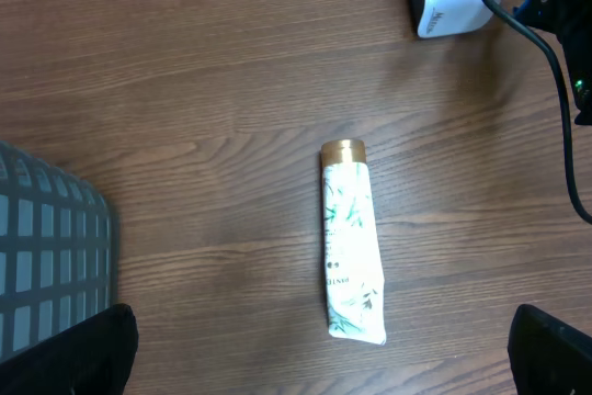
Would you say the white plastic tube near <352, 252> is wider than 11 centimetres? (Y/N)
N
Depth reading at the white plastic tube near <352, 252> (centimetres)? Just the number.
35.6
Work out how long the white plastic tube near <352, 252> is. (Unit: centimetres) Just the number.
20.1
